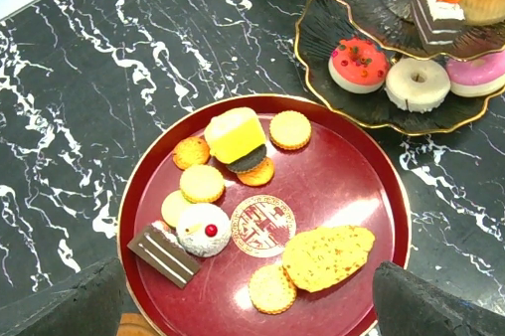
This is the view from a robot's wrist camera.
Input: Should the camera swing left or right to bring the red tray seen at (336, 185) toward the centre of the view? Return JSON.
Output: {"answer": "right"}
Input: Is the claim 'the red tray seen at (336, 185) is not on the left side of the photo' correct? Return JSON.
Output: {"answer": "yes"}
